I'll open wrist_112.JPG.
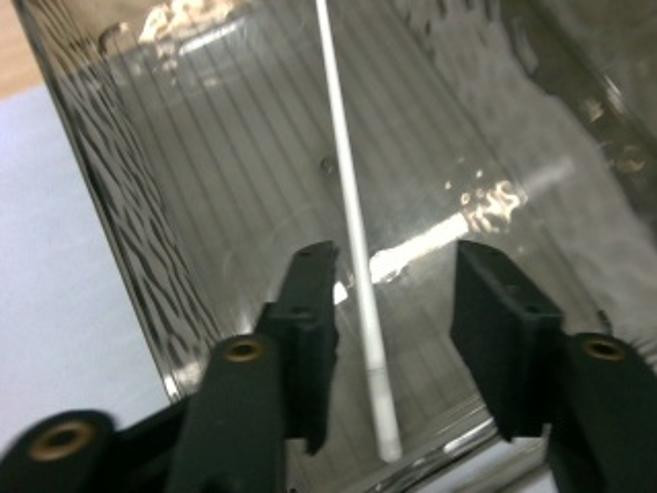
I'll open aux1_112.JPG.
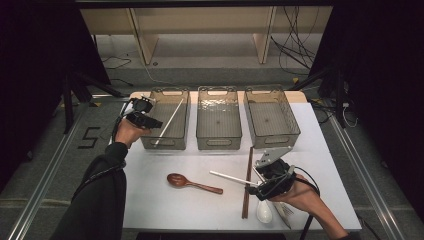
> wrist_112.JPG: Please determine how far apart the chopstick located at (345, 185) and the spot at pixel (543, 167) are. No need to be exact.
approx 9cm
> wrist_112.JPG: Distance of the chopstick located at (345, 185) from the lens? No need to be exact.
Its depth is about 20cm.
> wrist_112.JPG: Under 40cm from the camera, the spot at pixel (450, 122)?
yes
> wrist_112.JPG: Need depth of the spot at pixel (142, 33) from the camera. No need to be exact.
Maybe 24cm.
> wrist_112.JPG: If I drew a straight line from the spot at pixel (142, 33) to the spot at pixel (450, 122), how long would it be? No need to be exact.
Estimated: 17cm.
